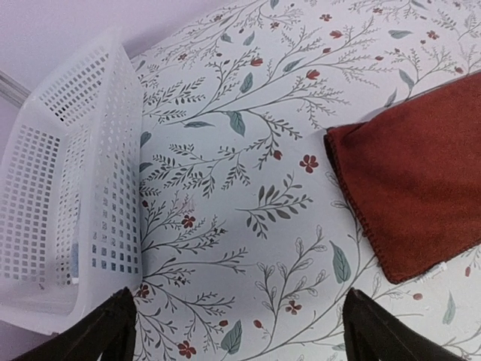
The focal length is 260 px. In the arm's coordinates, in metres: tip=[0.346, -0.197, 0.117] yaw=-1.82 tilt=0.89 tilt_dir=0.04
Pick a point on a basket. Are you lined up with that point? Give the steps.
Basket: pixel (50, 265)
Spot straight below the gripper: (285, 291)
Error right in the picture ≈ -0.331 m
Error up in the picture ≈ 0.007 m
Picture right, in the arm's axes = (cos(yaw), sin(yaw)) = (cos(-1.82), sin(-1.82)) = (-0.247, -0.969)
Picture up, in the arm's axes = (-sin(yaw), cos(yaw)) = (0.969, -0.247)
Move = error right × picture right + error up × picture up = -0.331 × (-0.247, -0.969) + 0.007 × (0.969, -0.247) = (0.089, 0.319) m
New position = tip + move = (0.346, -0.197) + (0.089, 0.319) = (0.435, 0.122) m
Length of the move = √(0.089² + 0.319²) = 0.331 m
Lined up (within 0.02 m)? 0.331 ≥ 0.02, so no
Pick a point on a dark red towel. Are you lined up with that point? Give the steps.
Dark red towel: pixel (406, 165)
Spot straight below the gripper: (285, 291)
Error right in the picture ≈ 0.111 m
Error up in the picture ≈ 0.089 m
Picture right, in the arm's axes = (cos(yaw), sin(yaw)) = (cos(-1.82), sin(-1.82)) = (-0.247, -0.969)
Picture up, in the arm's axes = (-sin(yaw), cos(yaw)) = (0.969, -0.247)
Move = error right × picture right + error up × picture up = 0.111 × (-0.247, -0.969) + 0.089 × (0.969, -0.247) = (0.059, -0.130) m
New position = tip + move = (0.346, -0.197) + (0.059, -0.130) = (0.405, -0.327) m
Length of the move = √(0.059² + (-0.130)²) = 0.143 m
Lined up (within 0.02 m)? 0.143 ≥ 0.02, so no
